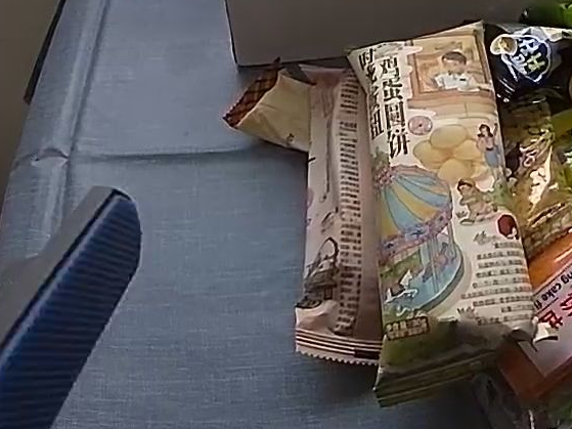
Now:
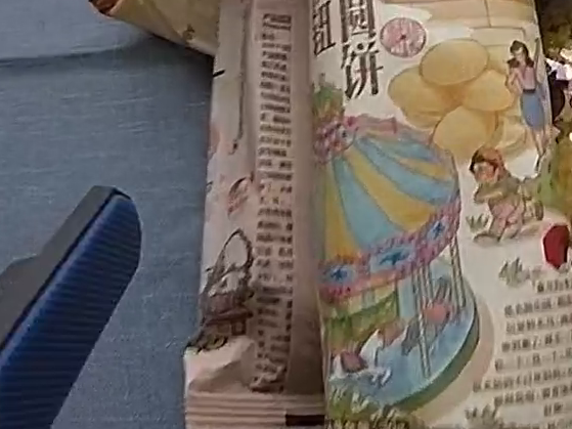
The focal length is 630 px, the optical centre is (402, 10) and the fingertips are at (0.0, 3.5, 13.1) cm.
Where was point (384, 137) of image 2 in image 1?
[411, 174]
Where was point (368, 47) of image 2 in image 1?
[401, 131]
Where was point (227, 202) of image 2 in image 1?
[321, 227]
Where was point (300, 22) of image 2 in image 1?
[362, 125]
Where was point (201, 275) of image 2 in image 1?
[304, 271]
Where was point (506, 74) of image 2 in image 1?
[476, 141]
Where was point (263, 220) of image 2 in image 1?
[344, 230]
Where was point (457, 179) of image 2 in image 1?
[450, 194]
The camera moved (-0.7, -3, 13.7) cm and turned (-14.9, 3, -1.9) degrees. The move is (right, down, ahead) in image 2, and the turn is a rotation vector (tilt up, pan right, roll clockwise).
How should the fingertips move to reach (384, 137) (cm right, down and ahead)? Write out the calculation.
Same point in image 1: (411, 174)
Lens distortion: small
Without the rotation = (411, 174) rotated by (14.9, -3, 1.9) degrees = (375, 6)
Shift in y = 6 - 137 = -131 px
Pixels from centre = 6 - 10 = -4 px
Depth = (focal length · move down - pixels from centre · move ahead) / shift = (630 · (-3) - (-4) · 13.7) / (-131) = (-1890 - (-54.8)) / (-131) = -1835.2 / (-131) = 14.0 cm
Right of the camera = (x - centre x) · depth / focal length = (384 - 402) · 14.0 / 630 = -0.4 cm
Down from the camera = (y - centre y) · depth / focal length = (137 - 10) · 14.0 / 630 = 2.8 cm
From the fingertips = (right, down, depth) - fingertips = (-0.4, 2.8, 14.0) - (0.0, 3.5, 13.1) = (-0.4, -0.7, 0.9) cm
Between the fingers? maybe
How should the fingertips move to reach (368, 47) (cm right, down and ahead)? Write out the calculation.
Same point in image 1: (401, 131)
Lens distortion: small
Without the rotation = (401, 131) rotated by (14.9, -3, 1.9) degrees = (367, -35)
Shift in y = -35 - 47 = -82 px
Pixels from centre = -35 - 10 = -45 px
Depth = (focal length · move down - pixels from centre · move ahead) / shift = (630 · (-3) - (-45) · 13.7) / (-82) = (-1890 - (-616.5)) / (-82) = -1273.5 / (-82) = 15.5 cm
Right of the camera = (x - centre x) · depth / focal length = (368 - 402) · 15.5 / 630 = -0.8 cm
Down from the camera = (y - centre y) · depth / focal length = (47 - 10) · 15.5 / 630 = 0.9 cm
From the fingertips = (right, down, depth) - fingertips = (-0.8, 0.9, 15.5) - (0.0, 3.5, 13.1) = (-0.8, -2.6, 2.4) cm
Between the fingers? no
